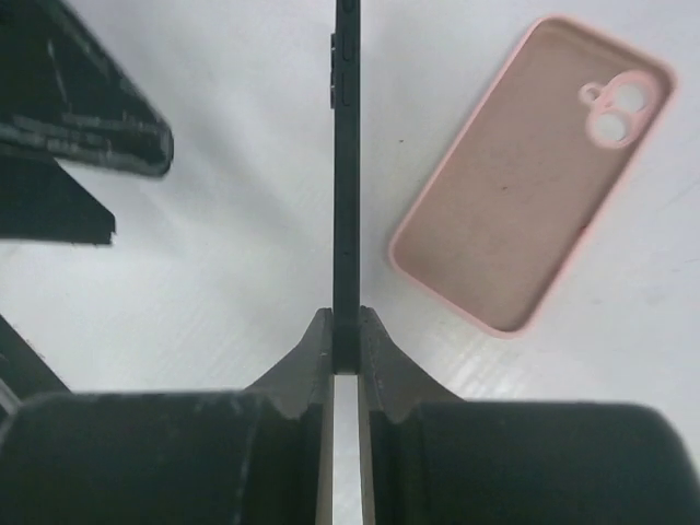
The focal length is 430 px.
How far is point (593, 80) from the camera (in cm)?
21.0
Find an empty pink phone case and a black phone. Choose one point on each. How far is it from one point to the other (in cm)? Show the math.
Empty pink phone case: pixel (536, 175), depth ≈ 20.7 cm
Black phone: pixel (347, 164), depth ≈ 12.5 cm
Gap in the image plane ≈ 9.3 cm
Depth gap = 20.7 − 12.5 = 8.2 cm
Straight-line distance = √(gap in the image plane² + depth gap²) = √(9.3² + 8.2²) = 12.4 cm
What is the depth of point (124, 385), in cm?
22.0
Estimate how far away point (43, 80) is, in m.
0.084
